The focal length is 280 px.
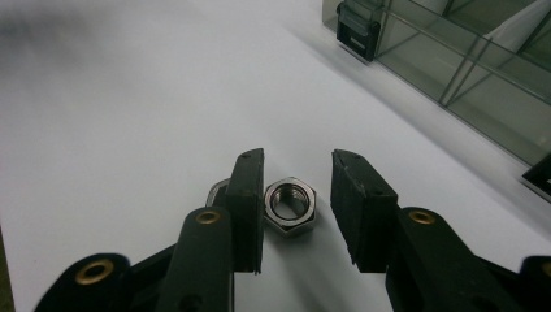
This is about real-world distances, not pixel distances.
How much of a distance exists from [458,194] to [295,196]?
0.070 m

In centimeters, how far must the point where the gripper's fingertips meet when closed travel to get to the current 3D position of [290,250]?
3.1

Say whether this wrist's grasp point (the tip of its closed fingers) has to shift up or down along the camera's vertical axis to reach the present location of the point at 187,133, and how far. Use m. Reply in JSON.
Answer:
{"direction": "up", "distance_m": 0.018}

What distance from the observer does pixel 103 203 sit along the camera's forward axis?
130 mm

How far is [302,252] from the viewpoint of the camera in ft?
0.367

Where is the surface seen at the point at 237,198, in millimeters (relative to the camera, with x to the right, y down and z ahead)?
(-10, 11, 72)

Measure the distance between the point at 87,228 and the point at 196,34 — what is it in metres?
0.138

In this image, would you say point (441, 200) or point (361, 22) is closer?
point (441, 200)

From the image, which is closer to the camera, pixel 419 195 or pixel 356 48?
pixel 419 195

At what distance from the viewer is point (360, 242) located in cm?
7.1

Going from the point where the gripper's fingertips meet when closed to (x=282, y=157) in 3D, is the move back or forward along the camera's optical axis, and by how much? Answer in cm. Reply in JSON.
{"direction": "forward", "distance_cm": 2.4}

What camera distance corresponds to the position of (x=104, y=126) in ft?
0.507

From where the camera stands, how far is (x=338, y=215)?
0.087 metres

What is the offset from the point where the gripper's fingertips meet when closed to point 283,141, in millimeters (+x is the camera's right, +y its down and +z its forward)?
(-4, -14, 29)

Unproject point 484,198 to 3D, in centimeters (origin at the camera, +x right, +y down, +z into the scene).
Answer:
(8.8, 1.8, 11.8)

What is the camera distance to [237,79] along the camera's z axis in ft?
0.547

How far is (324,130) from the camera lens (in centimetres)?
14.3

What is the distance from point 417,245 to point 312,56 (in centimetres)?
14.1

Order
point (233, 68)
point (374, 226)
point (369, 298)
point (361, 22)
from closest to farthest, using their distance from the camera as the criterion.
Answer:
point (374, 226) → point (369, 298) → point (361, 22) → point (233, 68)

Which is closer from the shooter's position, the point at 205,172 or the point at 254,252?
the point at 254,252

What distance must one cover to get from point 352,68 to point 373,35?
0.073ft

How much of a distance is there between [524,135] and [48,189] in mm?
216

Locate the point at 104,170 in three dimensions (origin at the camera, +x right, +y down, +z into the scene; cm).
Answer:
(-8.4, 0.8, 13.9)

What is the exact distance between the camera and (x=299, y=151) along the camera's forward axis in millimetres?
137

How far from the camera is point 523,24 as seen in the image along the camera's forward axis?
12.7 cm

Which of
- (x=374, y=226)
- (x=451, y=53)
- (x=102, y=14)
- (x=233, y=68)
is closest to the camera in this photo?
(x=374, y=226)

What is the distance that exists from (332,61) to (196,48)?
0.088m
